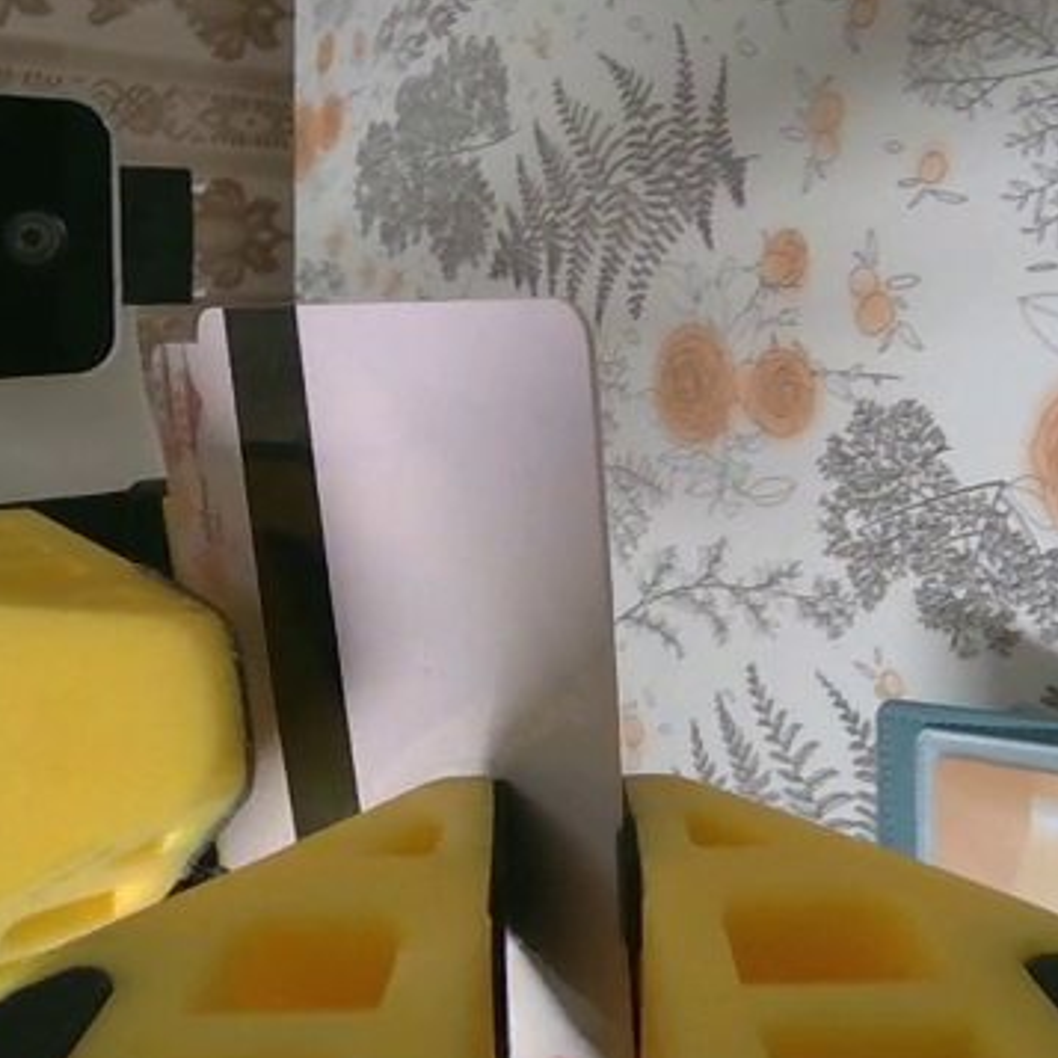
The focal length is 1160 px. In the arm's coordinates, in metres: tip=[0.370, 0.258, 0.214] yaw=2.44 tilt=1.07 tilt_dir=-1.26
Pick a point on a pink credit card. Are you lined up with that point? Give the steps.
Pink credit card: at (457, 540)
Spot straight below the gripper: right of the image
Offset right in the image ≈ 0.001 m
Offset up in the image ≈ 0.024 m
Image right, in the arm's axes = (cos(yaw), sin(yaw)) = (cos(2.44), sin(2.44)) = (-0.764, 0.645)
Image up, in the arm's axes = (-sin(yaw), cos(yaw)) = (-0.645, -0.764)
Move = offset right · image right + offset up · image up = 0.001 · (-0.764, 0.645) + 0.024 · (-0.645, -0.764) = (-0.016, -0.018) m
Target = tip + move = (0.370, 0.258) + (-0.016, -0.018) = (0.354, 0.240) m
Distance to move = √((-0.016)² + (-0.018)²) = 0.024 m
Lined up (within 0.02 m)? 0.024 ≥ 0.02, so no
